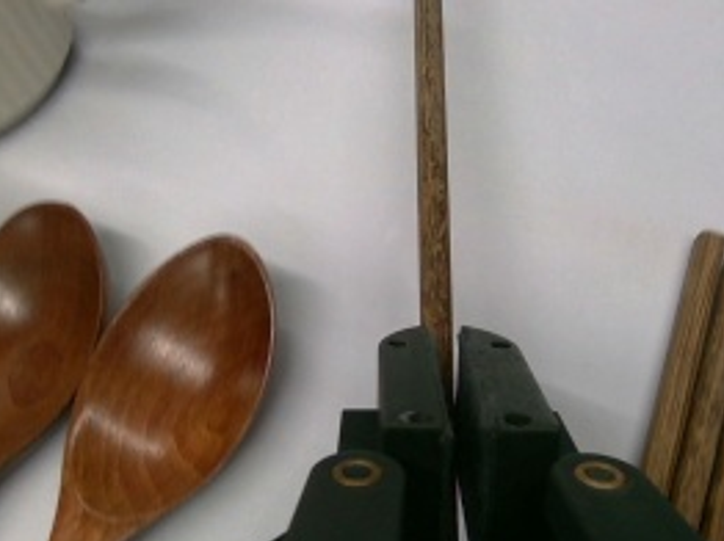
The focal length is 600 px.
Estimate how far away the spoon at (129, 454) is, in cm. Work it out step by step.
Real span ≈ 3.3 cm
Opposite edges: (70, 425), (197, 488)
Span in pixels = sqrt((197 - 70)^2 + (488 - 425)^2) = 142 px
Depth = focal length * real span / span in pixels = 600 * 3.3 / 142 = 13.9 cm
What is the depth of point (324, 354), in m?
0.149
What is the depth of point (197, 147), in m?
0.178
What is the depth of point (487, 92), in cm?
18.1
